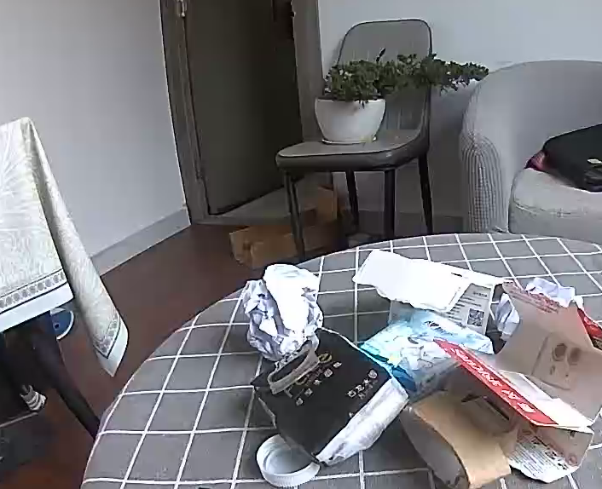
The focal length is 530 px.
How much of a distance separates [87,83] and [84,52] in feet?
0.451

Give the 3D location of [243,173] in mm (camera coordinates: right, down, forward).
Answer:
(-324, -391, 2863)

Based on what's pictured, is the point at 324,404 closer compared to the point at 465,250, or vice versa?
the point at 324,404

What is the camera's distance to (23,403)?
51.08 inches

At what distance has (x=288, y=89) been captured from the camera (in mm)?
3042

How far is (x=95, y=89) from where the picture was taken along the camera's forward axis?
6.993 ft

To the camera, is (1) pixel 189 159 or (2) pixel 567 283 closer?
(2) pixel 567 283

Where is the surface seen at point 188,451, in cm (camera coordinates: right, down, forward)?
(-6.7, 11.0, 27.1)

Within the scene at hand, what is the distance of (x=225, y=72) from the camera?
267.2 centimetres

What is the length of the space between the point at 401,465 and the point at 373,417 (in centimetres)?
3.1

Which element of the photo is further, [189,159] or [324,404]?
[189,159]

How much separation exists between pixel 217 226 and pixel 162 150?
469 millimetres

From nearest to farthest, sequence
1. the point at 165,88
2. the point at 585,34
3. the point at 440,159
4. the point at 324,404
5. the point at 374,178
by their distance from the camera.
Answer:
the point at 324,404 < the point at 585,34 < the point at 440,159 < the point at 374,178 < the point at 165,88

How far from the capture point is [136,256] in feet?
7.869

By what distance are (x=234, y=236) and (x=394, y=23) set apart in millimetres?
990

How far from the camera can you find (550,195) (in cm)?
109.1

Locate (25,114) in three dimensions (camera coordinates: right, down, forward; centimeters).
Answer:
(-114.1, -55.6, 187.7)

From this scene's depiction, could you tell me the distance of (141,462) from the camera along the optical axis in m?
0.267

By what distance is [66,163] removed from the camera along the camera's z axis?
2078mm

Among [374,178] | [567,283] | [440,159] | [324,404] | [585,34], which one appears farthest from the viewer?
[374,178]

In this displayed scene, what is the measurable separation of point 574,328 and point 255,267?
174.4 centimetres

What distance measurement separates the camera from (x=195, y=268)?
2077mm

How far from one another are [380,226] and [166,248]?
102.1cm
